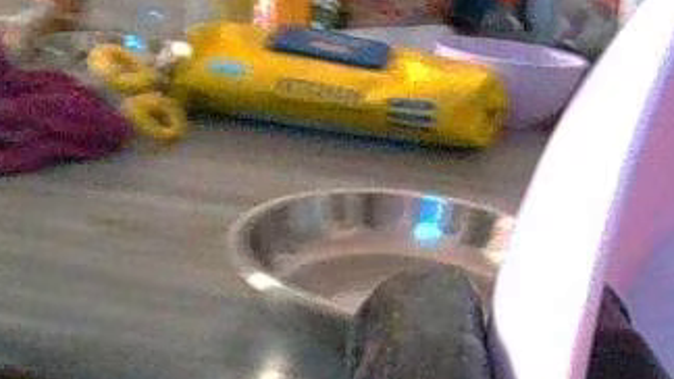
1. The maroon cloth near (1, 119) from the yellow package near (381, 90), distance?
24.8 centimeters or so.
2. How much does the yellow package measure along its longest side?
Looks like 23.5 centimeters.
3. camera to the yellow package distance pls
I'd estimate 59.9 centimeters.
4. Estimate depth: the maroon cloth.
The depth is 48.0 centimeters.
